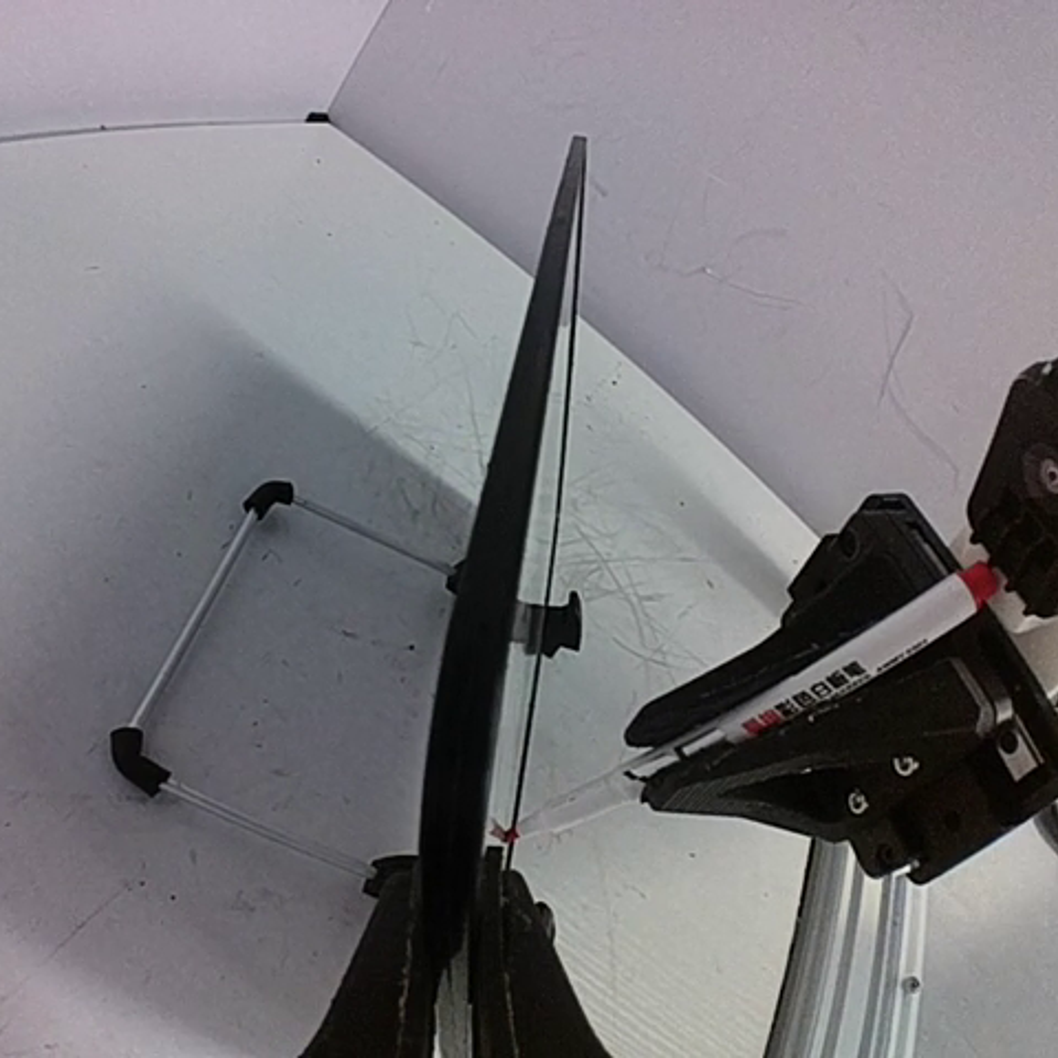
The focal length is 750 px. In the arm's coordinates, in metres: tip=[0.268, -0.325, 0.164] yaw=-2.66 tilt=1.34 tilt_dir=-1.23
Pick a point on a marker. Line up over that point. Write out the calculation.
Marker: at (944, 607)
Spot straight below the gripper: (205, 1025)
Offset right in the image ~ 0.100 m
Offset up in the image ~ 0.060 m
Image right, in the arm's axes = (cos(yaw), sin(yaw)) = (cos(-2.66), sin(-2.66)) = (-0.886, -0.463)
Image up, in the arm's axes = (-sin(yaw), cos(yaw)) = (0.463, -0.886)
Move = offset right * image right + offset up * image up = 0.100 * (-0.886, -0.463) + 0.060 * (0.463, -0.886) = (-0.061, -0.099) m
Target = tip + move = (0.268, -0.325) + (-0.061, -0.099) = (0.207, -0.424) m
Length of the move = sqrt((-0.061)**2 + (-0.099)**2) = 0.116 m
Already lined up (within 0.02 m)? 0.116 >= 0.02, so no
